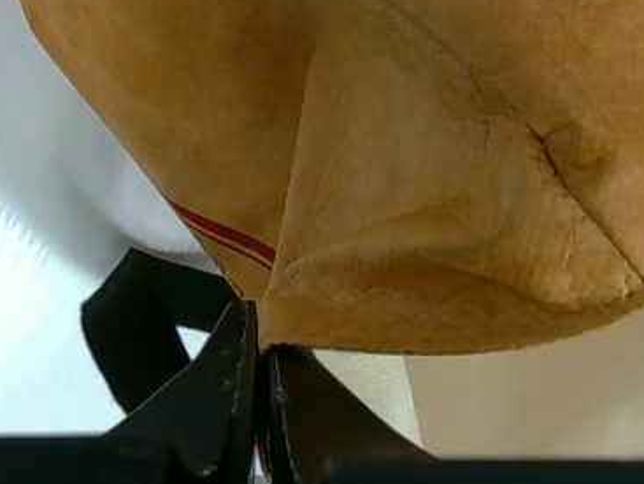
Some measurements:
Determine whether the surface at column 548, row 49 is located at a distance greater than 6 centimeters from the camera. (Y/N) Y
Along the viewing direction, how far away is the surface at column 334, row 311? Approximately 11.3 centimeters
What's the camera depth reading for the surface at column 443, row 237? Approximately 10.7 centimeters
Please determine how far apart the surface at column 137, row 242 and the surface at column 385, row 328 are. Approximately 26.7 centimeters
Distance from camera: which is greater, the surface at column 592, row 156 or the surface at column 137, row 242? The surface at column 137, row 242
